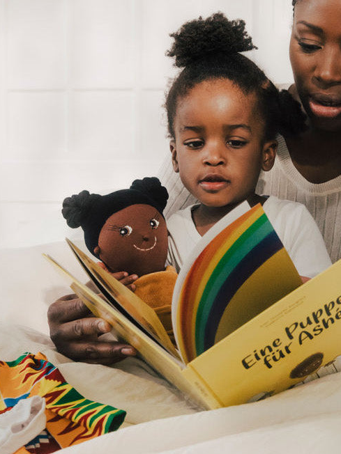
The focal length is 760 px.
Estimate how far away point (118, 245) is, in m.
1.016
